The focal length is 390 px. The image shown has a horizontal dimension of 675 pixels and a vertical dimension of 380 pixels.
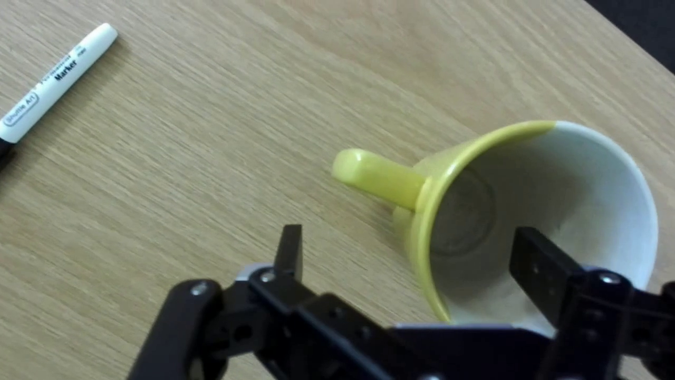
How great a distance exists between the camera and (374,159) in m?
0.15

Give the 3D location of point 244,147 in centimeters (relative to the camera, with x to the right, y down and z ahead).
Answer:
(-5.6, -2.7, 23.0)

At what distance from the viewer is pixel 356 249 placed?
0.808 ft

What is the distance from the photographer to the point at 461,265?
0.24 metres

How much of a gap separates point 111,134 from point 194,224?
0.227 ft

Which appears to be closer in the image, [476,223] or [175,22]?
[175,22]

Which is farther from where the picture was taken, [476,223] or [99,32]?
[476,223]

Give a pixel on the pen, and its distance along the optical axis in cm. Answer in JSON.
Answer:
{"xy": [56, 84], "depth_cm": 20.9}

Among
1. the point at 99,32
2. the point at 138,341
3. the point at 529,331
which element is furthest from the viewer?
the point at 138,341

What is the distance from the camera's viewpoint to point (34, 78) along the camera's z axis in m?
0.21

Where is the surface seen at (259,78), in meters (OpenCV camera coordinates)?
(-0.046, -0.066, 0.227)

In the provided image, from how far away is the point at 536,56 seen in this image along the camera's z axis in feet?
0.80

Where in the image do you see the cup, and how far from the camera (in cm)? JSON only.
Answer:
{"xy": [505, 206], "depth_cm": 24.3}

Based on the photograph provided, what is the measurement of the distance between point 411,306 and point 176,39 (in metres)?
0.22

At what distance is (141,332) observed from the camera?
0.774 ft

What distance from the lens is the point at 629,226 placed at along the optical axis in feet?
0.51

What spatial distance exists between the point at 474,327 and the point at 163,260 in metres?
0.20

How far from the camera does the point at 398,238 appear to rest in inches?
9.63

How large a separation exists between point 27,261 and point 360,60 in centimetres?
22.7
